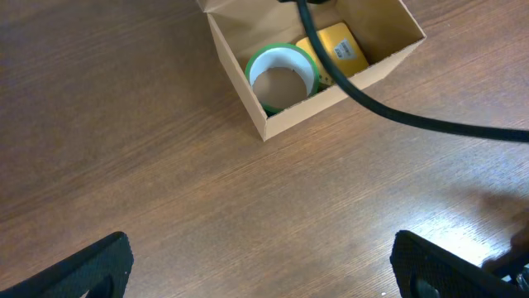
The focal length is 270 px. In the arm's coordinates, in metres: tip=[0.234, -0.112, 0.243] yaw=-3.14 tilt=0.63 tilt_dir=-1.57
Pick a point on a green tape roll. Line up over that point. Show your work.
Green tape roll: pixel (280, 55)
Where the gripper would land: (262, 210)
Offset right in the image ~ 0.020 m
Offset up in the image ~ 0.198 m
Image right, in the arm's axes = (cos(yaw), sin(yaw)) = (cos(-3.14), sin(-3.14)) = (-1.000, -0.002)
Image up, in the arm's axes = (-sin(yaw), cos(yaw)) = (0.002, -1.000)
Move = offset right * image right + offset up * image up = 0.020 * (-1.000, -0.002) + 0.198 * (0.002, -1.000) = (-0.020, -0.198) m
New position = tip + move = (0.234, -0.112) + (-0.020, -0.198) = (0.214, -0.310) m
Length of the move = sqrt((-0.020)**2 + (-0.198)**2) = 0.199 m
Already lined up (within 0.02 m)? 0.199 >= 0.02, so no
